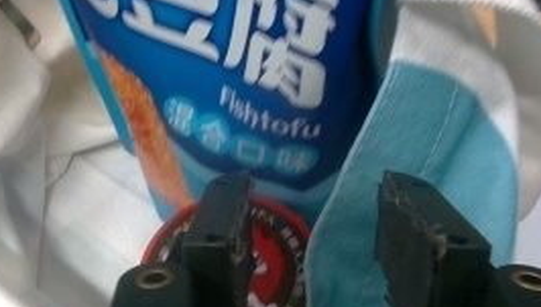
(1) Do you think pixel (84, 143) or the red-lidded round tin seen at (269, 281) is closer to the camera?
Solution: The red-lidded round tin seen at (269, 281)
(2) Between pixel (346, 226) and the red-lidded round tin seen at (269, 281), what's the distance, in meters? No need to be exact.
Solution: Around 0.05m
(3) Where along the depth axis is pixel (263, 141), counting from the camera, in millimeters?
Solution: Around 149mm
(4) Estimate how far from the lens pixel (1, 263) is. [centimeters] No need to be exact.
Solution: Around 19cm
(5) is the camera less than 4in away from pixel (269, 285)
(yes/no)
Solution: No
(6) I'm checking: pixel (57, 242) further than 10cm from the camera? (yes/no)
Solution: Yes
